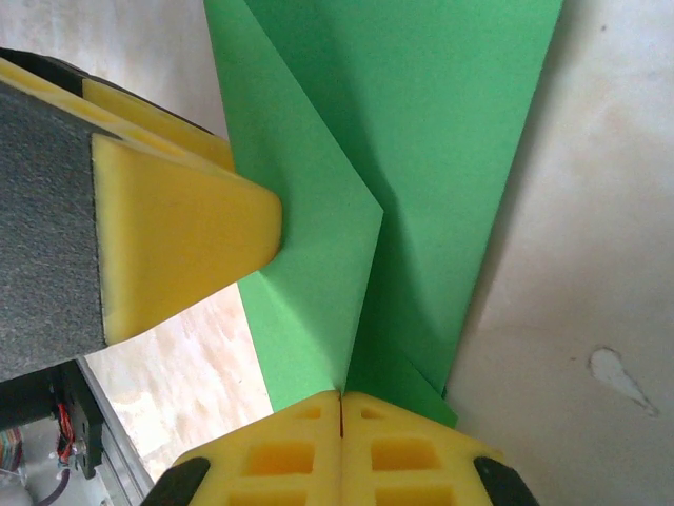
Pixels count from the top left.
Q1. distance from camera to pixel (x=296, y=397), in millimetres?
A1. That's 127 mm.

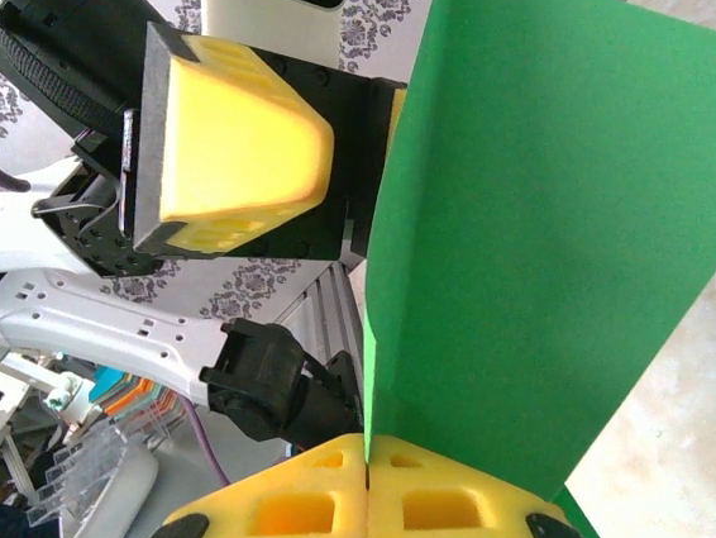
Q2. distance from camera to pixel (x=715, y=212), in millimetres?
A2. That's 90 mm.

